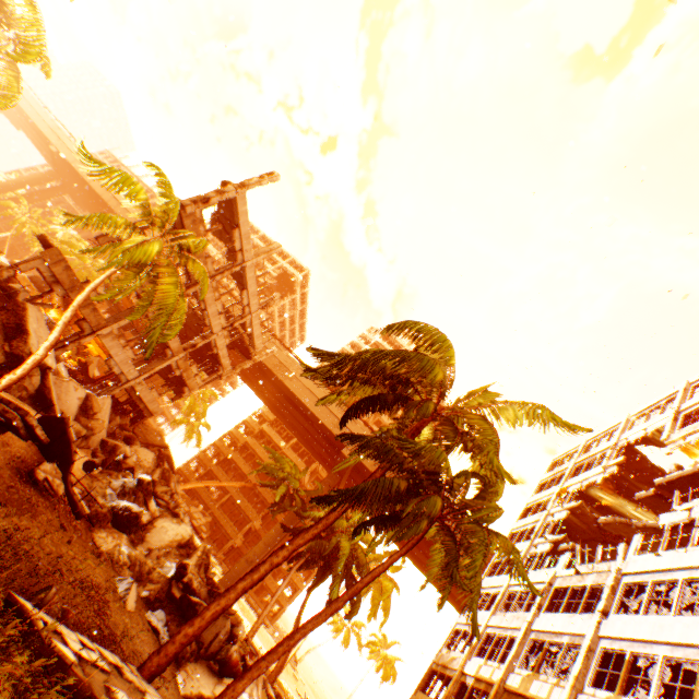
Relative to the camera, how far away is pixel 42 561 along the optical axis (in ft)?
27.3

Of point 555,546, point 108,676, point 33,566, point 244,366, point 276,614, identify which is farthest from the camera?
point 276,614

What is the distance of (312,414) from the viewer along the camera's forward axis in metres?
38.4

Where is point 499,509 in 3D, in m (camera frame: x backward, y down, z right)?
(-7.11, 3.25, 3.05)

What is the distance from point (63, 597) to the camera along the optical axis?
811 cm

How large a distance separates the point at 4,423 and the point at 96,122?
22784mm

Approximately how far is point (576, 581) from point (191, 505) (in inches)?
1647

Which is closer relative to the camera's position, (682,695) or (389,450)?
(389,450)

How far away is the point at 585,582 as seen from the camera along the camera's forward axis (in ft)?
57.0

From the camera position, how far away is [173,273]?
40.1 ft

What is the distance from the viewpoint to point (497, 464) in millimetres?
8242

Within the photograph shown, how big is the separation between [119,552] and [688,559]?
68.0 feet

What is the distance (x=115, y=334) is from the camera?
19281 mm

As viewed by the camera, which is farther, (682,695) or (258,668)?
(682,695)

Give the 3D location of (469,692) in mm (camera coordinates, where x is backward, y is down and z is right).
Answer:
(-18859, 18535, 6453)

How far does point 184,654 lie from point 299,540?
5.79 meters

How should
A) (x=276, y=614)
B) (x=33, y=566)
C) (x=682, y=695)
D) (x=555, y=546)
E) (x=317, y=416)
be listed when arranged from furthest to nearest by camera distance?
1. (x=276, y=614)
2. (x=317, y=416)
3. (x=555, y=546)
4. (x=682, y=695)
5. (x=33, y=566)

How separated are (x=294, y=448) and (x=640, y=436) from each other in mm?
47980

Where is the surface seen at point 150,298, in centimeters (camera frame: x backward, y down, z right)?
(-1282, -186, -731)

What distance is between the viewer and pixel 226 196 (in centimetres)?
1859

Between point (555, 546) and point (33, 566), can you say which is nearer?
point (33, 566)

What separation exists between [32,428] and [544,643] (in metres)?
22.8

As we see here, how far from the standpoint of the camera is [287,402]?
4244cm
